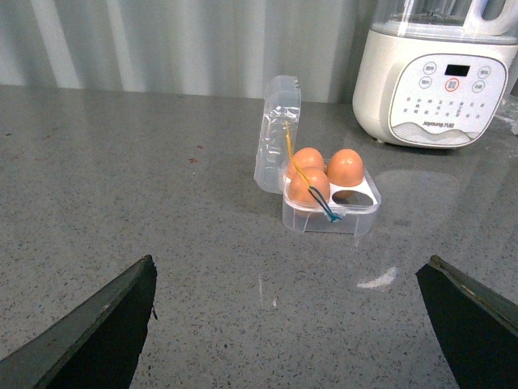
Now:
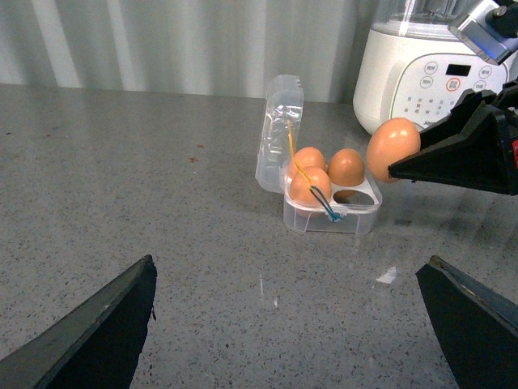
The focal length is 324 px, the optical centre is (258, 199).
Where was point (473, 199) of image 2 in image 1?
[472, 199]
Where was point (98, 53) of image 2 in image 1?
[98, 54]
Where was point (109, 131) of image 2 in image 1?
[109, 132]
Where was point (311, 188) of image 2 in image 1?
[309, 188]
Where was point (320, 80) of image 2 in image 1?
[320, 81]
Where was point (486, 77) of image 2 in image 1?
[485, 77]
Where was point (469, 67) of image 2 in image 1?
[467, 67]
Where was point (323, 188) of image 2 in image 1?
[322, 188]
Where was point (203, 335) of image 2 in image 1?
[202, 335]
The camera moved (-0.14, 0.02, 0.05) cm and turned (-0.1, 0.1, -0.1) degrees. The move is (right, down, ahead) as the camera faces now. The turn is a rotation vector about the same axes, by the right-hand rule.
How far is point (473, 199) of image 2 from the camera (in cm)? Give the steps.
Same point in image 1: (472, 199)
Lens distortion: small
Corrected for the turn = (472, 199) rotated by (0.1, -0.1, 0.1) degrees = (471, 199)
Shift in x = 471 − 473 = -2 px, too small to triangulate
Depth by eye ≈ 40.7 cm
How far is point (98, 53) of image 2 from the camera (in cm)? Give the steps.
Same point in image 1: (98, 54)
Lens distortion: small
Corrected for the turn = (98, 54) rotated by (0.1, -0.1, 0.1) degrees = (97, 53)
Shift in x = 97 − 98 = -1 px, too small to triangulate
Depth by eye ≈ 70.8 cm
